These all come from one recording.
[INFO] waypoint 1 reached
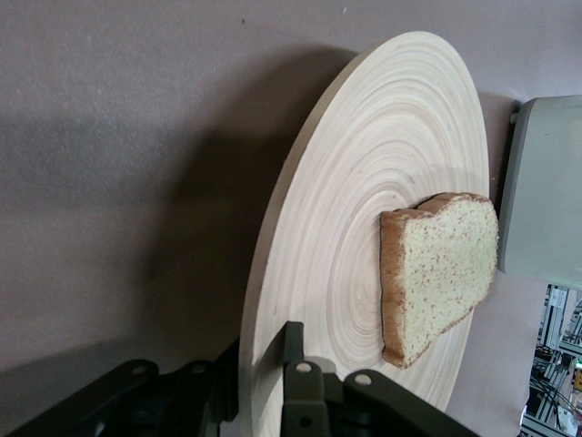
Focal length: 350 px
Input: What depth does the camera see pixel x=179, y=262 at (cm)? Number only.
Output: 15.1
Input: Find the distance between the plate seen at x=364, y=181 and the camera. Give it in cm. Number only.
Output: 19.8
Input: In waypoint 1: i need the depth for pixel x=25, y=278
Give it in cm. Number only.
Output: 11.3
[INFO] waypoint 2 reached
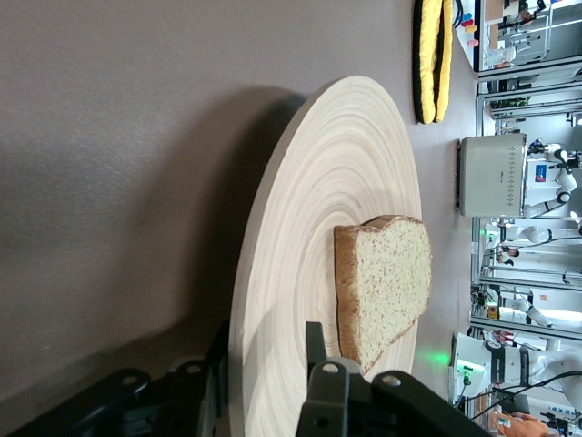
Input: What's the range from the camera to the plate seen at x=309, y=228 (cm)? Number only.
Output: 22.7
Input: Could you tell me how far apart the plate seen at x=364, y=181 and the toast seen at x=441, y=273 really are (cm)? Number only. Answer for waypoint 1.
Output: 10.9
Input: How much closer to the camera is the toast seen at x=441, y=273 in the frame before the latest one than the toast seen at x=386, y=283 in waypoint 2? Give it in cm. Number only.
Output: 4.3
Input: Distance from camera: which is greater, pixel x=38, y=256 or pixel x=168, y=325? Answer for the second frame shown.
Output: pixel x=168, y=325
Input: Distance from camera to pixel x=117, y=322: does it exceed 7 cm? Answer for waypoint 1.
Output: yes
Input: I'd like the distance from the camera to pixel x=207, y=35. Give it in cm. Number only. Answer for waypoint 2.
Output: 17.1
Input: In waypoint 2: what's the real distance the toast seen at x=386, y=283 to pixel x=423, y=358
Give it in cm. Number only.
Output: 48.5
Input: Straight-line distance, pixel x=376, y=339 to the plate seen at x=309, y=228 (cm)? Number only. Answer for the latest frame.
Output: 12.3
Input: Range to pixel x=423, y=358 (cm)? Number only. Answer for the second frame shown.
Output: 69.6
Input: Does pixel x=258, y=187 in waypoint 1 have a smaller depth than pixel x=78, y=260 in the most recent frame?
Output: no
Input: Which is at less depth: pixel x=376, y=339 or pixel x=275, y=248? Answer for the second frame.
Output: pixel x=275, y=248
